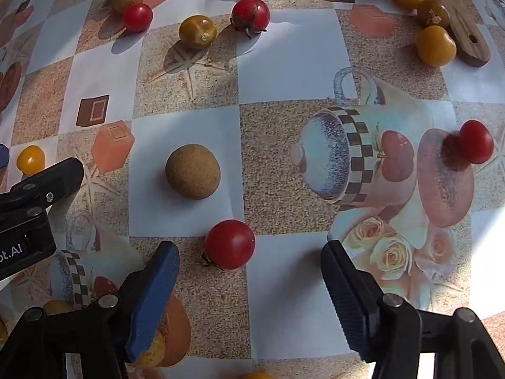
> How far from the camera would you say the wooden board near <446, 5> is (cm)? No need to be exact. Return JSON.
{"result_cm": 13}
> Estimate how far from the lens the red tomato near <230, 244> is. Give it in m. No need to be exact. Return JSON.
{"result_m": 0.11}
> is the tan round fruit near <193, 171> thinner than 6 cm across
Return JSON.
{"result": true}
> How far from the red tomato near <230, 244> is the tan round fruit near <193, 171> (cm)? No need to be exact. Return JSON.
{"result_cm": 4}
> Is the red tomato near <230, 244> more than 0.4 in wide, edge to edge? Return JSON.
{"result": true}
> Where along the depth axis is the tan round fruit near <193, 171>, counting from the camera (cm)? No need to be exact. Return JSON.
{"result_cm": 12}
